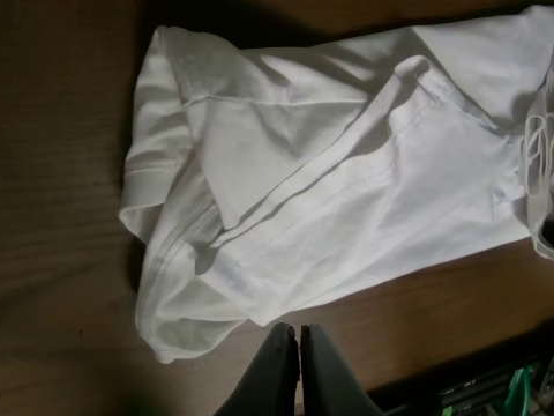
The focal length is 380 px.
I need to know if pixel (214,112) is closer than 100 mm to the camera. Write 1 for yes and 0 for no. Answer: 0
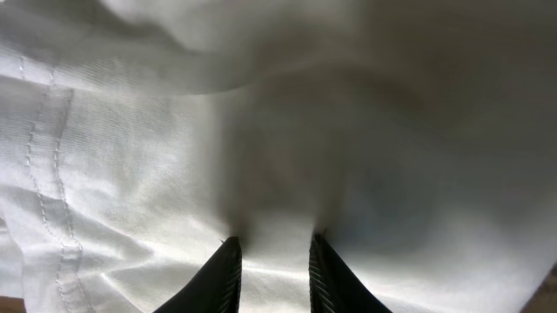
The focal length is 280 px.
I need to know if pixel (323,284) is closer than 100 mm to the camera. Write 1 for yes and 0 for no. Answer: 1
